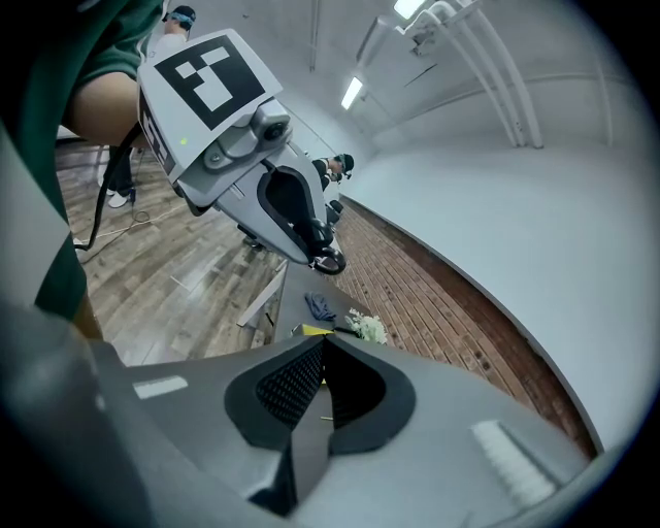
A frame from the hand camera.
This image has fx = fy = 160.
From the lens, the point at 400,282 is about 1.20 m away.
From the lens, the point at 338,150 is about 3.66 m away.
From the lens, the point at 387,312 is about 1.12 m away.
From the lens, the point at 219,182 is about 0.09 m away.
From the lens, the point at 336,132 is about 3.45 m away.
